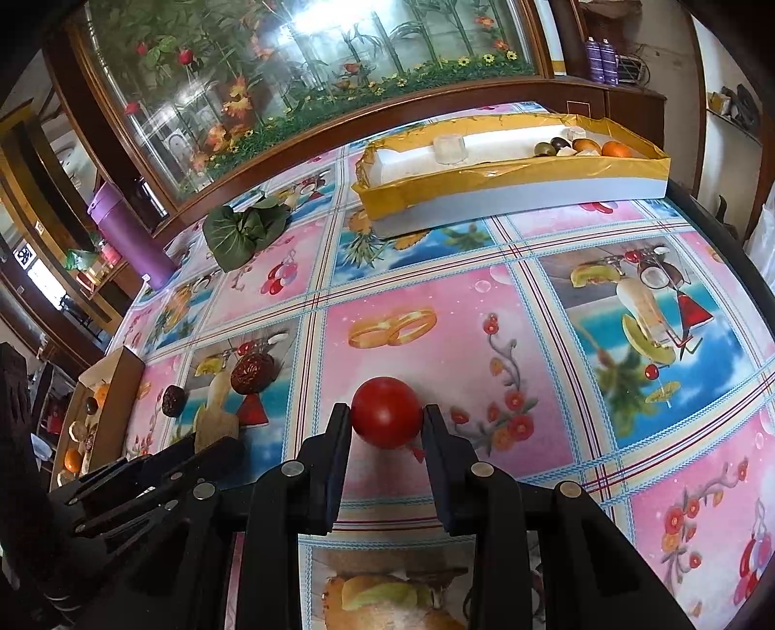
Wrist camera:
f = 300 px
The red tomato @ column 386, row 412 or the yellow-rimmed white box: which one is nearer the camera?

The red tomato.

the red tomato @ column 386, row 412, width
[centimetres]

2.9 cm.

